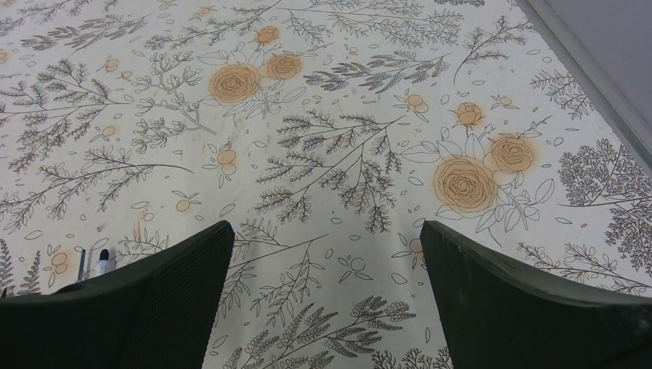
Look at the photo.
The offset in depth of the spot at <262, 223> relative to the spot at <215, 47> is -6.7 cm.
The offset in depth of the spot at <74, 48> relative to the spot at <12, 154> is 4.4 cm.
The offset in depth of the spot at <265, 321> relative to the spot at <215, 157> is -4.6 cm.
